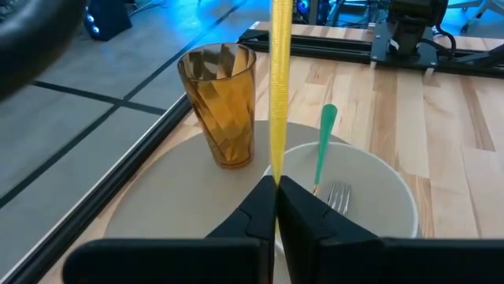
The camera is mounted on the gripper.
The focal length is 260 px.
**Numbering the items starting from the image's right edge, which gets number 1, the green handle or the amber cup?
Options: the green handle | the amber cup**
the green handle

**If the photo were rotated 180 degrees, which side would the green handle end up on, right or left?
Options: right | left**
left

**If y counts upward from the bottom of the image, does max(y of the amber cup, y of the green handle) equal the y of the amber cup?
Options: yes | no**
yes

